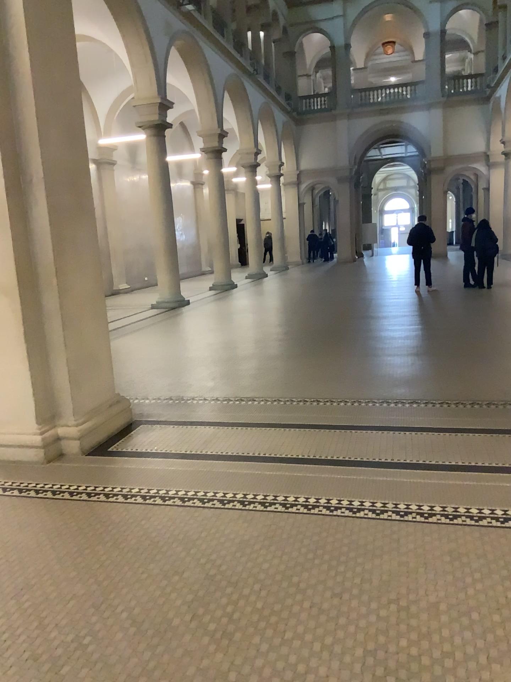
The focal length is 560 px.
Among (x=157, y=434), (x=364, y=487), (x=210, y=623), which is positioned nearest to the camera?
(x=210, y=623)

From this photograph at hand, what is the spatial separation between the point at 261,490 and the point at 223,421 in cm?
135

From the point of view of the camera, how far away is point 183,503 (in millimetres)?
3338

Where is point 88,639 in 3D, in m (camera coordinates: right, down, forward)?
(-0.65, 1.20, 2.22)

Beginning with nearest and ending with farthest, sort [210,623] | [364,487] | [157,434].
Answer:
[210,623] < [364,487] < [157,434]

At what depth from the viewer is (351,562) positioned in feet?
8.63

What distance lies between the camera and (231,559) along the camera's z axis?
2715 mm

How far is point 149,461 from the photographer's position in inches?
159

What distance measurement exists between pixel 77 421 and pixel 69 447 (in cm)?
22

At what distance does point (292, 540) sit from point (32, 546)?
53.7 inches

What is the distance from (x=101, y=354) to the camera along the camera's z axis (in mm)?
4766

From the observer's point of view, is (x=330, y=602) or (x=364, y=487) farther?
(x=364, y=487)

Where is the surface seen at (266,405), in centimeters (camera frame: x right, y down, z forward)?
(10, 63, 498)

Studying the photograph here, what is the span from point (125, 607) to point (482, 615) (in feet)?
4.77

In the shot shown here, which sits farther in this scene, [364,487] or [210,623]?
[364,487]

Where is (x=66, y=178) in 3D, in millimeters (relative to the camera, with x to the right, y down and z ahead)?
(-1394, -1149, 4188)

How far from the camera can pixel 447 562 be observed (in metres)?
2.57

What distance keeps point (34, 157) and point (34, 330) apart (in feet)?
4.04

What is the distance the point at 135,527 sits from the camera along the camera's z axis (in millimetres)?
3084

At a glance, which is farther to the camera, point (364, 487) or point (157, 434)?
point (157, 434)

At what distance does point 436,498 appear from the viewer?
318cm

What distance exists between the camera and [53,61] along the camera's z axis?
13.2 ft

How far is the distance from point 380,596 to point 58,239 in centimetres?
320
